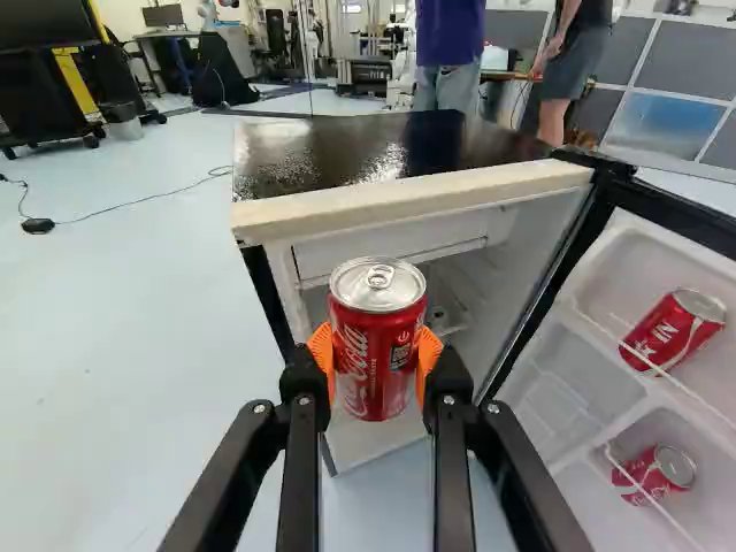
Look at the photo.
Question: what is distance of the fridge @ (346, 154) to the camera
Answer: 0.386 metres

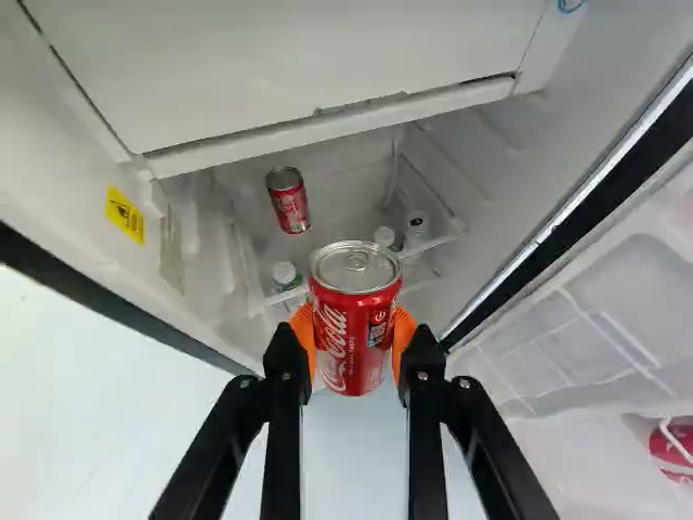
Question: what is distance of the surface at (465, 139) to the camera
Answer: 0.387 metres

